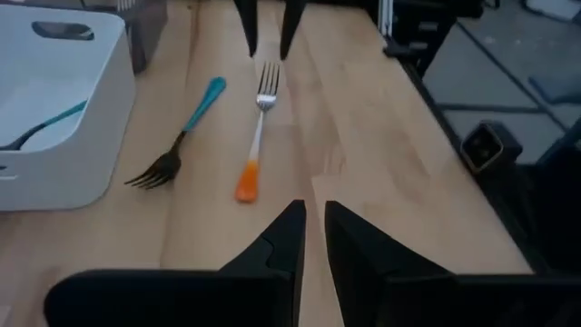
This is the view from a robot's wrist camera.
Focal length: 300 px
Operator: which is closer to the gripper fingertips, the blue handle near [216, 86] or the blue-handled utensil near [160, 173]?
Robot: blue-handled utensil
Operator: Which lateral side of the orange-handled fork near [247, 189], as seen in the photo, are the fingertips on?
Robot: right
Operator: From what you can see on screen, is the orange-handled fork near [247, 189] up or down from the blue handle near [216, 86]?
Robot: down
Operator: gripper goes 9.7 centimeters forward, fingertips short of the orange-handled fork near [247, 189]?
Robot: Yes
